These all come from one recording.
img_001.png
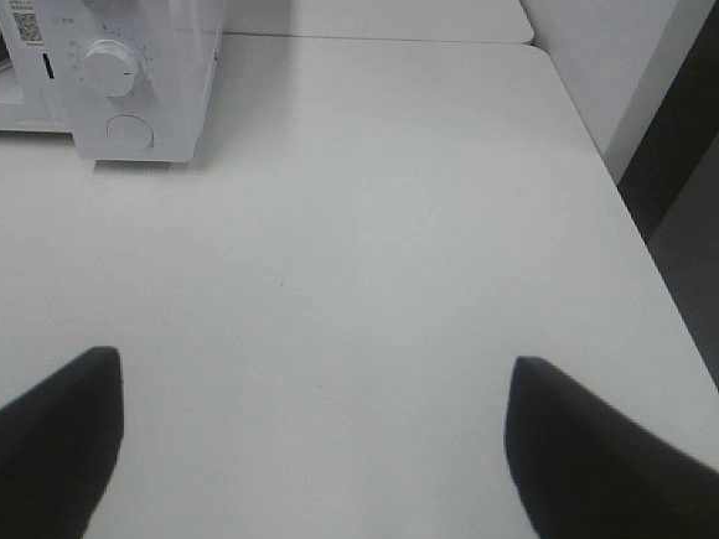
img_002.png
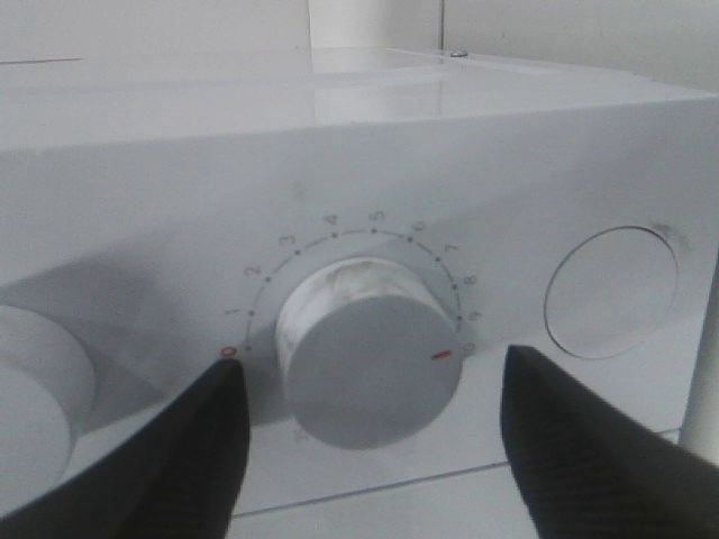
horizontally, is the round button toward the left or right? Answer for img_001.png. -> Left.
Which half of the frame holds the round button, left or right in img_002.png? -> Right.
